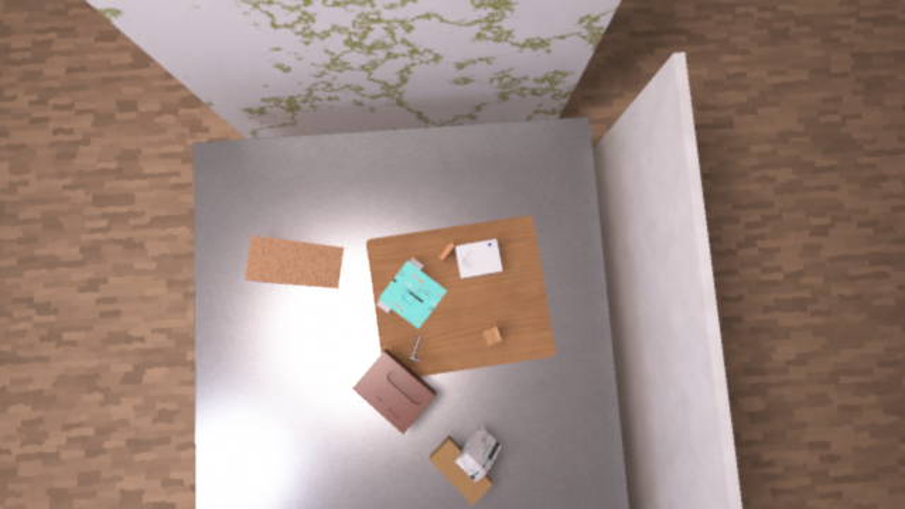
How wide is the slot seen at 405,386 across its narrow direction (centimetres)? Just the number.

2.8

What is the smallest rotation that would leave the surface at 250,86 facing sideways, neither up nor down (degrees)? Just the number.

0

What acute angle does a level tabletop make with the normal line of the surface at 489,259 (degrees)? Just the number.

90

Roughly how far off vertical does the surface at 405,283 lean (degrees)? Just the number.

74

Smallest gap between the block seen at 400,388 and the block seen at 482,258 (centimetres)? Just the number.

21.8

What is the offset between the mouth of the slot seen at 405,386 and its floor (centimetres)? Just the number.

1.2

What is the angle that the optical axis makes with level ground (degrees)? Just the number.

83

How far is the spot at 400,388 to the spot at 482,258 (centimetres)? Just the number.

32.0

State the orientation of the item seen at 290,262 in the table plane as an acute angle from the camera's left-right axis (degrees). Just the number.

6

